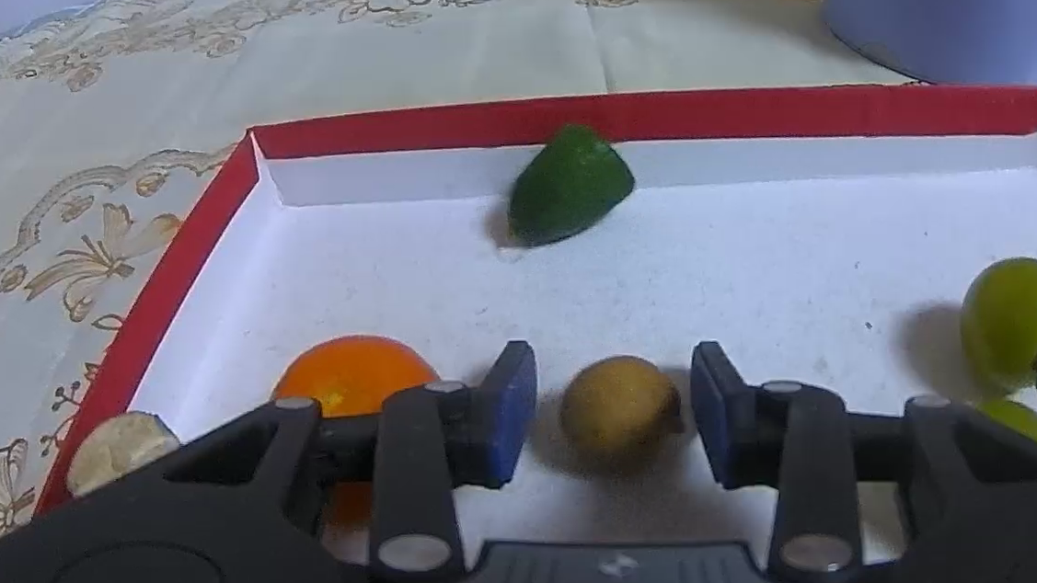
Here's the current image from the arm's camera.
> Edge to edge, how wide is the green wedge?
approx. 2.8 centimetres
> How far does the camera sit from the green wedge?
approx. 20.4 centimetres
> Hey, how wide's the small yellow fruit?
approx. 2.7 centimetres
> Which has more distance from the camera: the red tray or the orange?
the red tray
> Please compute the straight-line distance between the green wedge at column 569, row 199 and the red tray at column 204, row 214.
approx. 11.7 centimetres
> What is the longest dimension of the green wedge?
approx. 4.2 centimetres
